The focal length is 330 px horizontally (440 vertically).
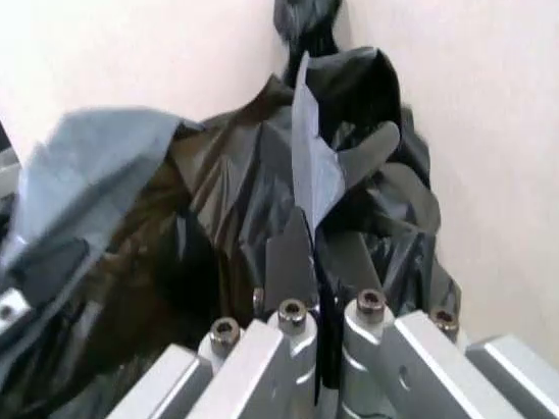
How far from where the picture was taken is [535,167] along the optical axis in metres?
0.41

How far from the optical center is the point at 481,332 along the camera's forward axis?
0.51 meters

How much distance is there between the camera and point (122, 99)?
53.1cm

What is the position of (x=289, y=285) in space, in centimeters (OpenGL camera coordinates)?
(0.3, -1.7, -9.9)

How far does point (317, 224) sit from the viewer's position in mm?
123

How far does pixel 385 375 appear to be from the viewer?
8.2 centimetres

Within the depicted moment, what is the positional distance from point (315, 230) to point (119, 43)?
19.52 inches

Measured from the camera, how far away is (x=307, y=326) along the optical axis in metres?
0.09

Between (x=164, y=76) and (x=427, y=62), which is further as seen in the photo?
(x=164, y=76)

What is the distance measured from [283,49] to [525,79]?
28.6 centimetres

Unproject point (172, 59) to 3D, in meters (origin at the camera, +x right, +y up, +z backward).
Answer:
(-0.156, 0.164, -0.487)

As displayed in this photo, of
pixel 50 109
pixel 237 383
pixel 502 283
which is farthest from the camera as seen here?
pixel 50 109

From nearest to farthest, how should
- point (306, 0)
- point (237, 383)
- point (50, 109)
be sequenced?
point (237, 383), point (306, 0), point (50, 109)

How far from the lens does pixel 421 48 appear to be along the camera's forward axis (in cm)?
40.1

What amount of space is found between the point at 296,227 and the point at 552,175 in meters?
0.43

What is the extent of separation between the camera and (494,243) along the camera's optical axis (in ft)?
1.50

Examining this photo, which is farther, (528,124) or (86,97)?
(86,97)

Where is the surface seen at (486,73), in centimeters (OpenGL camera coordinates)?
(24.0, 11.8, -39.3)

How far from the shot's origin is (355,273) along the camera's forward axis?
0.336ft

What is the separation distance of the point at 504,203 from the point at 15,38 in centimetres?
76.6

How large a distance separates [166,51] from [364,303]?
479mm

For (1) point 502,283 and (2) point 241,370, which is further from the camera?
(1) point 502,283

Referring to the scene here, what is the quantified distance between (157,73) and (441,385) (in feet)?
1.70
